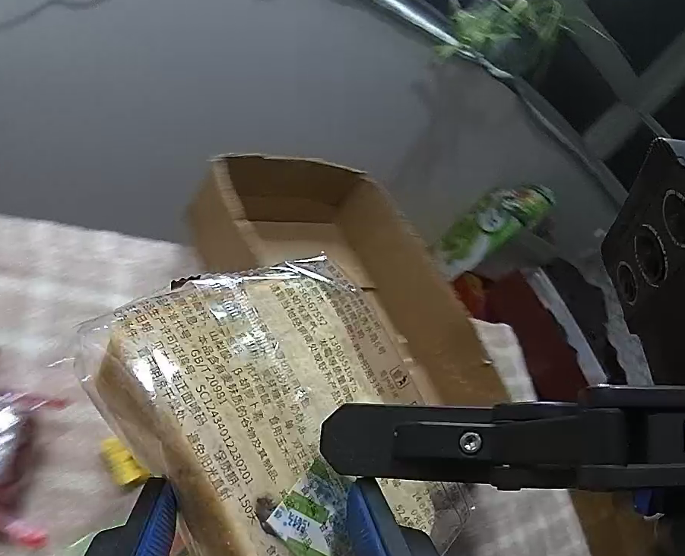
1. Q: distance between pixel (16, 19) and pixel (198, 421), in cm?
63.9
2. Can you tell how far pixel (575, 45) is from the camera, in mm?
1578
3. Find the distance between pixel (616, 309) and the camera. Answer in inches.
46.3
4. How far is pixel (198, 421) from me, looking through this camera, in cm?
10.0
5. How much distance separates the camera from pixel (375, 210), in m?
0.424
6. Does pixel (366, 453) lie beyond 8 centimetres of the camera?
yes
